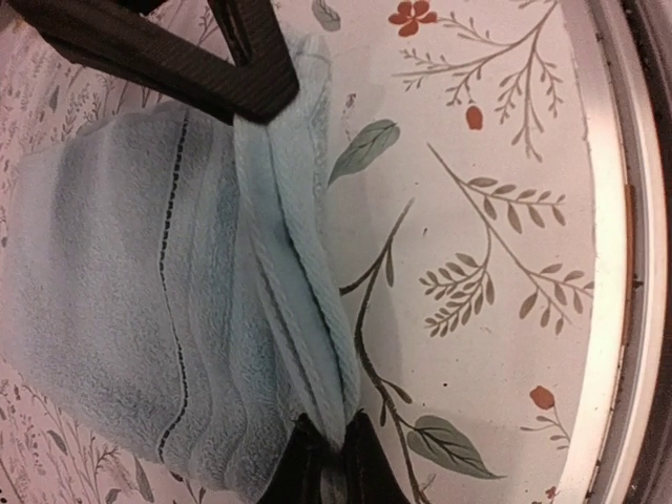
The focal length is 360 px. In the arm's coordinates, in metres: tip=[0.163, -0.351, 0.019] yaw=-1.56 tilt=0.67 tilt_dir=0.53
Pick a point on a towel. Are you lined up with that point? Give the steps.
Towel: pixel (173, 312)
Spot straight below the gripper: (334, 427)
Offset right in the picture ≈ -0.069 m
Offset up in the picture ≈ 0.031 m
Picture right, in the arm's axes = (cos(yaw), sin(yaw)) = (cos(-1.56), sin(-1.56)) = (0.011, -1.000)
Picture up, in the arm's axes = (-sin(yaw), cos(yaw)) = (1.000, 0.011)
Move = offset right × picture right + offset up × picture up = -0.069 × (0.011, -1.000) + 0.031 × (1.000, 0.011) = (0.030, 0.069) m
New position = tip + move = (0.163, -0.351) + (0.030, 0.069) = (0.193, -0.282) m
Length of the move = √(0.030² + 0.069²) = 0.075 m
Lined up (within 0.02 m)? 0.075 ≥ 0.02, so no
